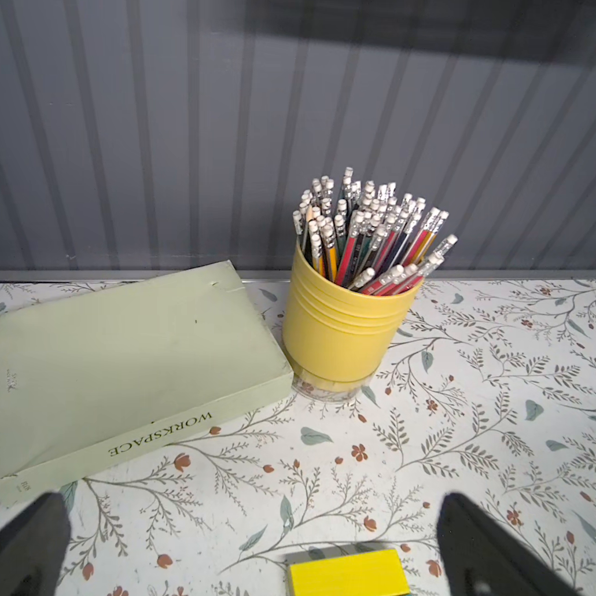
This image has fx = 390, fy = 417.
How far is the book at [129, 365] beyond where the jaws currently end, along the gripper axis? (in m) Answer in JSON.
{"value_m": 0.246}
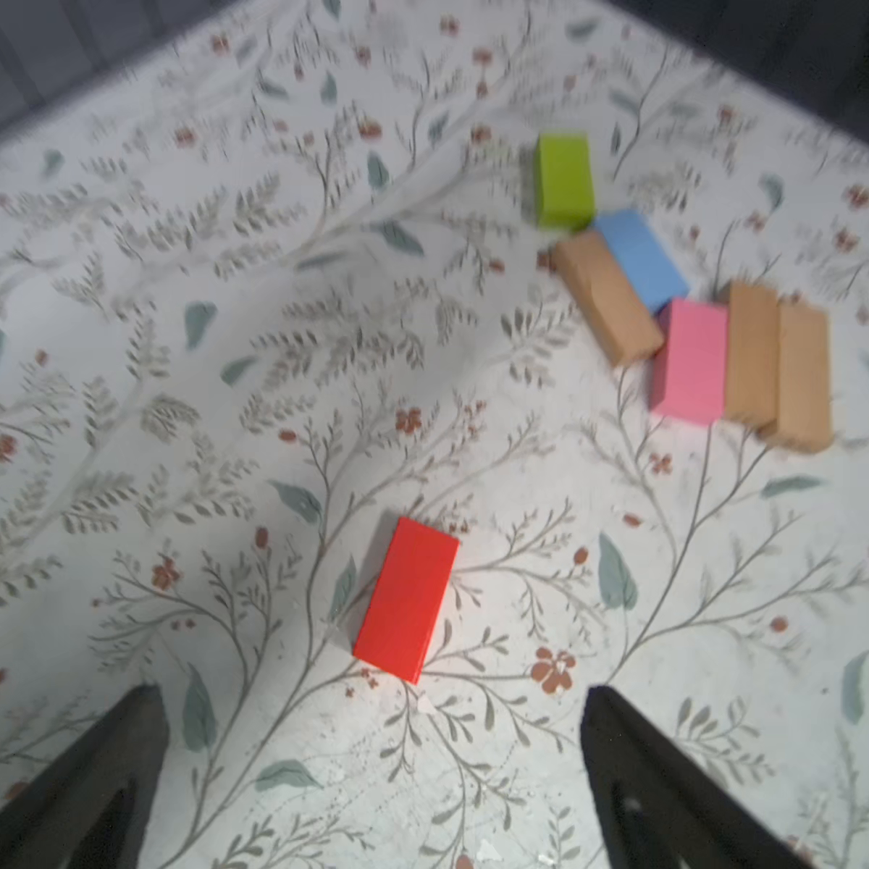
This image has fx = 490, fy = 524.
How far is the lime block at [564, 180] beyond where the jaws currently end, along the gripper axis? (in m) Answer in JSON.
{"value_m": 0.262}
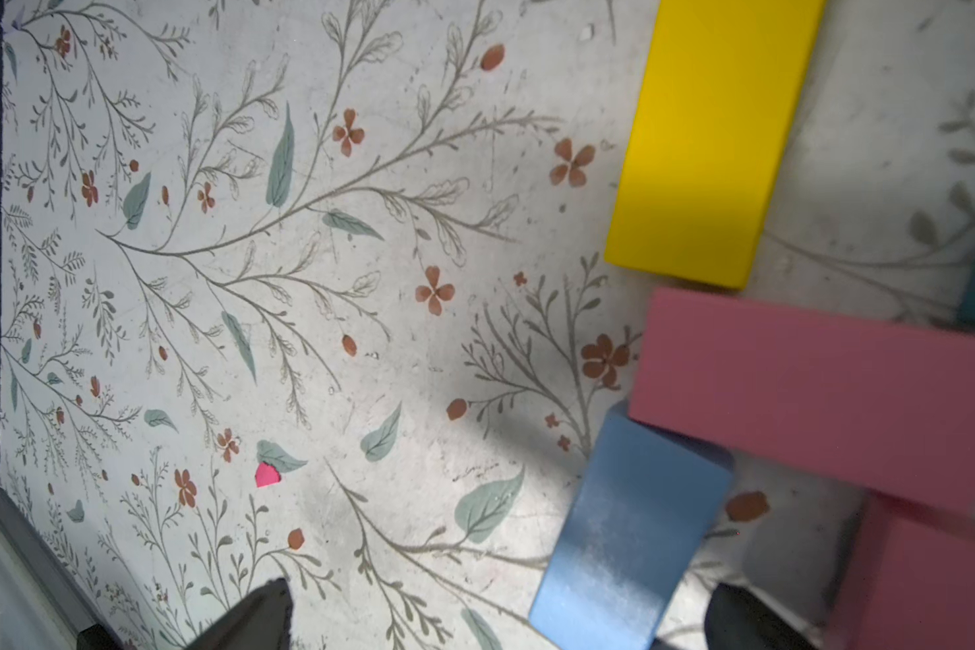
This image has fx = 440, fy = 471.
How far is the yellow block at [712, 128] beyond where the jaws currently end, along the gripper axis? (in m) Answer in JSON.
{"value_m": 0.037}
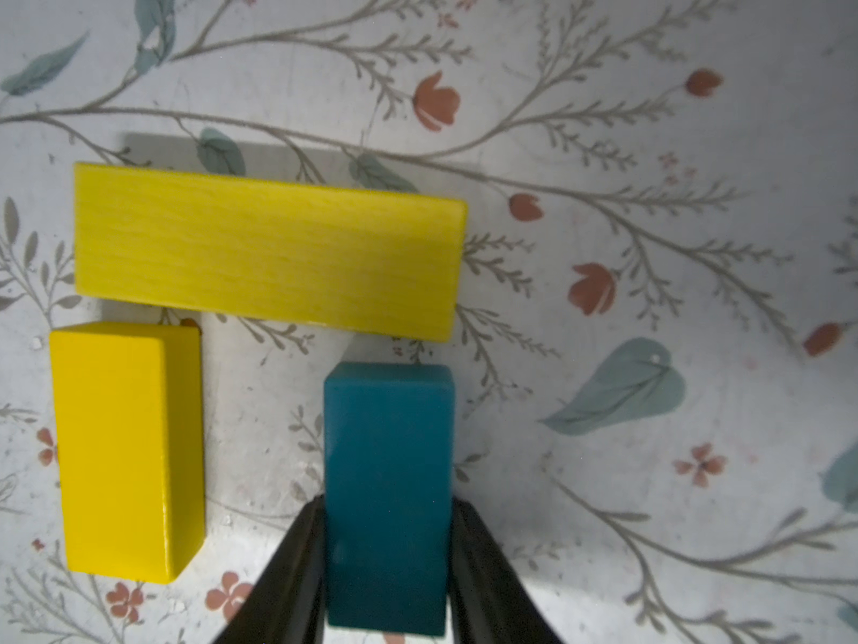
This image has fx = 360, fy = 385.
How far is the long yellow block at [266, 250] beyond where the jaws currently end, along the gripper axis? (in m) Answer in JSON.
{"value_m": 0.014}
